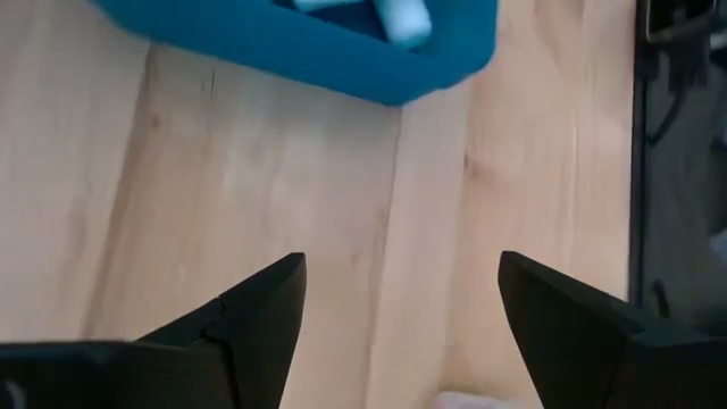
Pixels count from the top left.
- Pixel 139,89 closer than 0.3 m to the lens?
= yep
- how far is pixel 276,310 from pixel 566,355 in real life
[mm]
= 62
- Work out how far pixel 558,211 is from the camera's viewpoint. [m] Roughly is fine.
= 0.25
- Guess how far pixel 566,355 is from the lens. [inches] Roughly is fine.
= 3
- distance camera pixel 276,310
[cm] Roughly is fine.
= 8
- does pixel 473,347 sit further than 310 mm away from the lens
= nope
